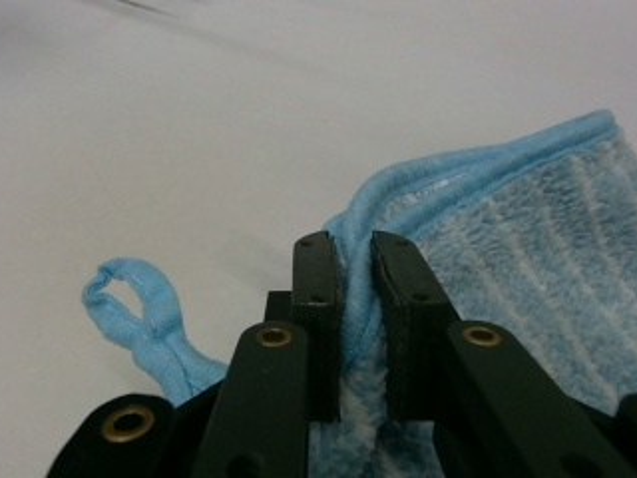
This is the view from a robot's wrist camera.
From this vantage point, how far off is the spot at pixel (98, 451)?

~5.2cm

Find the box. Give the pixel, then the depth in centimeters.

Not visible

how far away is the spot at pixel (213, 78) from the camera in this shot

~26.4cm

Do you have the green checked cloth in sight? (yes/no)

No

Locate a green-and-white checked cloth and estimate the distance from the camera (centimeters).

Not in frame

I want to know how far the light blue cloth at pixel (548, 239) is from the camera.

~14.1cm

